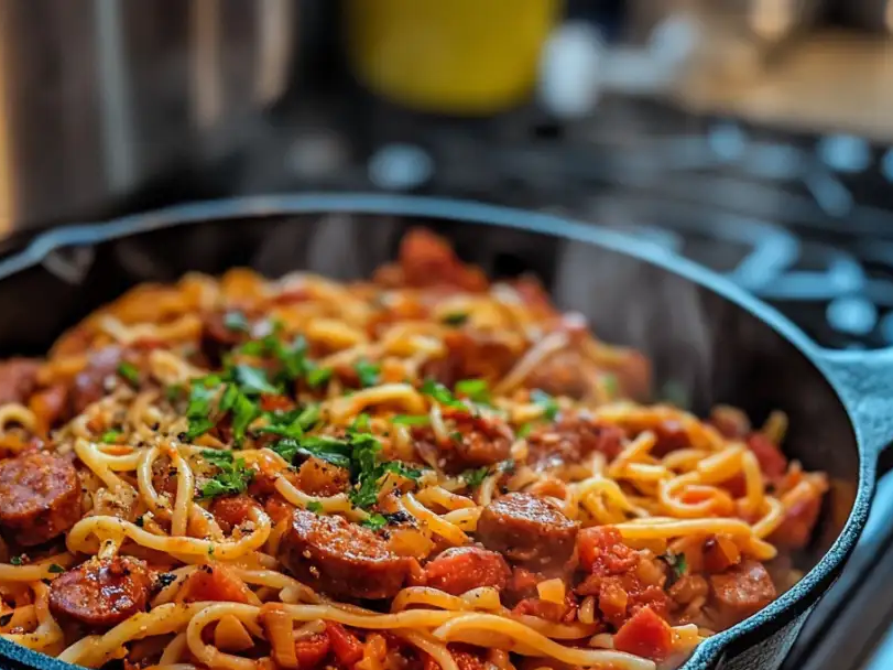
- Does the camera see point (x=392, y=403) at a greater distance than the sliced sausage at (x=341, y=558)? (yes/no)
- Yes.
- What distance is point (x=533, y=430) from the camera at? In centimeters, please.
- Around 61.2 cm.
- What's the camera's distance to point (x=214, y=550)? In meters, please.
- Around 0.540 m.
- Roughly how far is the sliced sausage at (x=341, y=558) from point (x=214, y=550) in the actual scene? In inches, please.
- Around 1.5 in.
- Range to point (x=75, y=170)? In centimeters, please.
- Around 73.9 cm.
